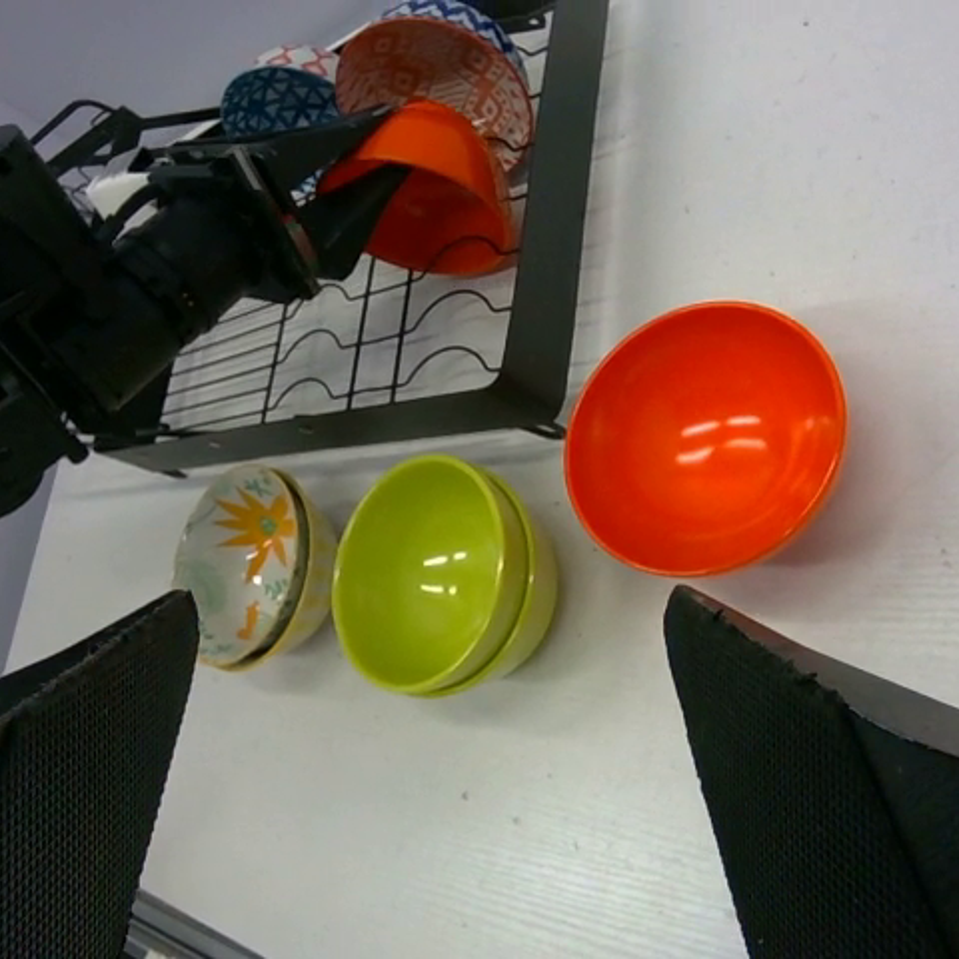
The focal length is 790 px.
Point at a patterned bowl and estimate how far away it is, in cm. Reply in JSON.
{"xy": [244, 544], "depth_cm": 51.5}
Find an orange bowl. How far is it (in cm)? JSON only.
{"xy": [706, 440], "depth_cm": 32.9}
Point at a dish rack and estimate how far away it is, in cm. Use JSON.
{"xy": [398, 354], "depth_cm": 48.5}
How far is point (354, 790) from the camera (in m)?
0.44
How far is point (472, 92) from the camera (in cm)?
43.2
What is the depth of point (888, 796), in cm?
7.6
